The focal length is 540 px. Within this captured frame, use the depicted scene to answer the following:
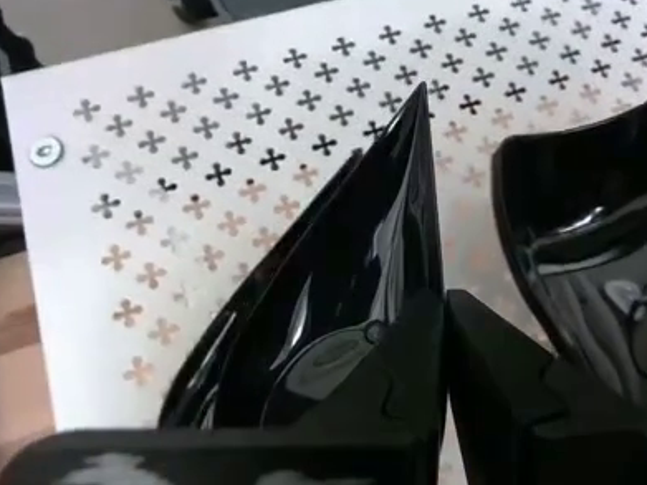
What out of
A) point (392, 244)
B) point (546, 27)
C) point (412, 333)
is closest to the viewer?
point (412, 333)

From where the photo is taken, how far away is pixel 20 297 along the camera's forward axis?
0.323m

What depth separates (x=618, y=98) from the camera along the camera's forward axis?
16.4 cm

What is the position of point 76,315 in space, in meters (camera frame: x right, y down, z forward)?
(-0.064, 0.019, 0.153)

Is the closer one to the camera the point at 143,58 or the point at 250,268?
the point at 250,268

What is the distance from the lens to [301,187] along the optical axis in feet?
0.527

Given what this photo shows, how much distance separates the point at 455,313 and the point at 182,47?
132 mm

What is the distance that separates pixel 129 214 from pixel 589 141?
0.126 m

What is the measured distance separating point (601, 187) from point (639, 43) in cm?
7.0

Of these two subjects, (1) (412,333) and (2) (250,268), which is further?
(2) (250,268)

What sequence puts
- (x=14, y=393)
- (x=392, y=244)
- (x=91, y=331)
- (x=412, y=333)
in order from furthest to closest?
(x=14, y=393) > (x=91, y=331) > (x=392, y=244) > (x=412, y=333)

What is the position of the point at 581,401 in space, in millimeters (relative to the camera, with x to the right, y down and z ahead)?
(30, 19, 60)

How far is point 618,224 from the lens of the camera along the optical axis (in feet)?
0.474

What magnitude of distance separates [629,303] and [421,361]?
96mm

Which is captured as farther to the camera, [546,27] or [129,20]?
[129,20]

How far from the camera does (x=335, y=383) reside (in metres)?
0.128

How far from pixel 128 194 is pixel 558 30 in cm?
14.8

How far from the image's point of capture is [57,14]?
1201 mm

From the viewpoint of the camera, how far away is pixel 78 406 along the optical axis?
14.6 cm

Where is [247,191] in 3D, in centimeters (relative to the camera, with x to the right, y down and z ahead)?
(-2.1, -1.5, 16.1)

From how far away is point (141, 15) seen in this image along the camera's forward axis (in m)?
1.180

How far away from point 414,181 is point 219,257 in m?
0.061

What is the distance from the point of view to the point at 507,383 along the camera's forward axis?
6.6 centimetres
